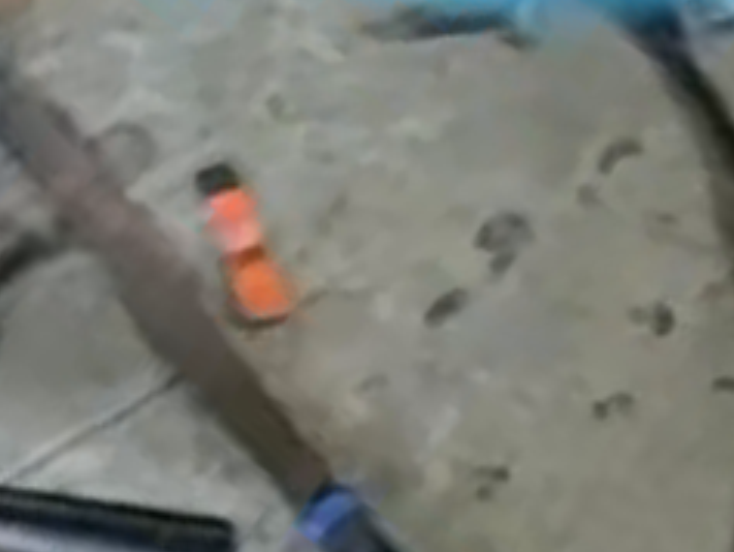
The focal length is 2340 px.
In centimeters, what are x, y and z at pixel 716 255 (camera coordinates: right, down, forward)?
(12.5, -0.7, 85.3)

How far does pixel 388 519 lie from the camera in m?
0.80

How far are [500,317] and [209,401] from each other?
0.358 feet

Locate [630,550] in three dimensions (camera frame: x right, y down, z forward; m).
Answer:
(0.090, 0.094, 0.810)

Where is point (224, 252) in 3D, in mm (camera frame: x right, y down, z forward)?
(-50, -8, 826)

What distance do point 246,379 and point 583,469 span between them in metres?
0.12

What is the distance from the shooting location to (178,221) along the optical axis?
82.6cm

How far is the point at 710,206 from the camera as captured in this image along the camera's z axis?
0.86m

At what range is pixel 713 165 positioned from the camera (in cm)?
86.2

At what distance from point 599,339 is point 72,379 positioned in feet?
0.61

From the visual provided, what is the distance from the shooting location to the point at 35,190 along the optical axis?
81.9 cm

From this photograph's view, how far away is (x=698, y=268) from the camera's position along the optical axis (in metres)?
0.85

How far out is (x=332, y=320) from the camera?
823mm

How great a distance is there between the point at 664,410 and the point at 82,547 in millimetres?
223

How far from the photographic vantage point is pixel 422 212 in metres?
0.84

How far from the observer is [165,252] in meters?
0.82
